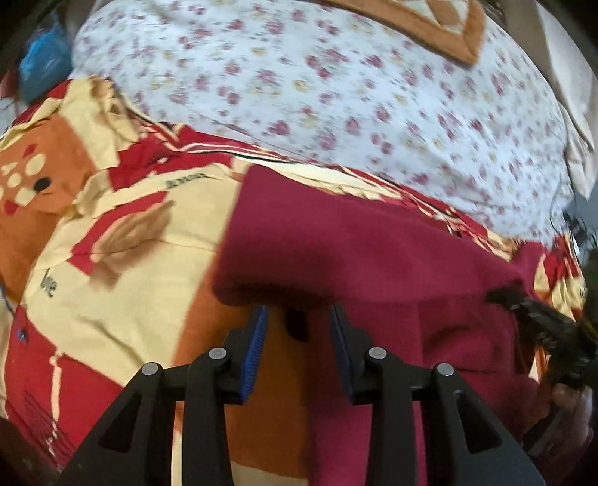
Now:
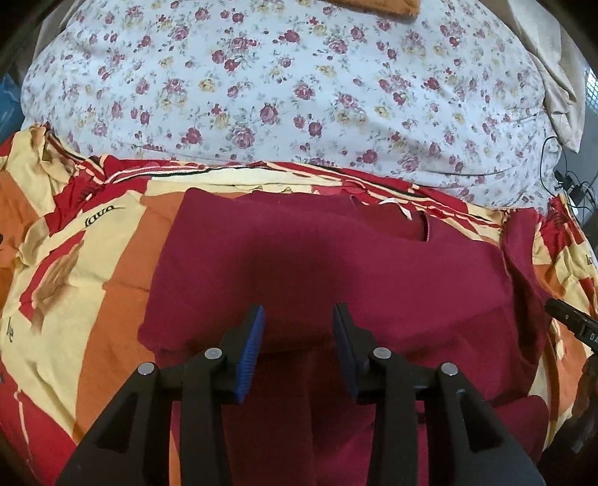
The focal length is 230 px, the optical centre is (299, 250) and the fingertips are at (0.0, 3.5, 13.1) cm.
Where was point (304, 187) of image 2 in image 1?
[373, 194]
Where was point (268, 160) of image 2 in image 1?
[343, 165]
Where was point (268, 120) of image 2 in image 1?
[351, 131]
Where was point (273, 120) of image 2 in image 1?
[354, 132]
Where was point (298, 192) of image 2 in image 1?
[369, 197]
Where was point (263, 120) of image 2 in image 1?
[346, 130]
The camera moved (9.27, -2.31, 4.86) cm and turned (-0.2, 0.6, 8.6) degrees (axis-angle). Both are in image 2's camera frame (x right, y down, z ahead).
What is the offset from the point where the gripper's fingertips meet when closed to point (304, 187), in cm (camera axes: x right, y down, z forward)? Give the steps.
Same point in image 1: (373, 194)
Lens distortion: too large to triangulate
Depth by eye ≈ 29.0 cm
Right of the camera ≈ 0.7 cm
Down from the camera ≈ -8.2 cm
Offset = (right, down, depth) - fingertips = (0.7, -8.2, 29.0) - (0.0, 3.5, 13.1) = (0.7, -11.7, 15.9) cm
Between the fingers? no
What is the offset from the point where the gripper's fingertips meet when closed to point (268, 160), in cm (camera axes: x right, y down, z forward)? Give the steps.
Same point in image 1: (343, 165)
Lens distortion: too large to triangulate
Depth by eye ≈ 31.1 cm
Right of the camera ≈ -4.4 cm
Down from the camera ≈ -12.9 cm
Offset = (right, down, depth) - fingertips = (-4.4, -12.9, 31.1) - (0.0, 3.5, 13.1) = (-4.4, -16.4, 18.0) cm
Between the fingers? no
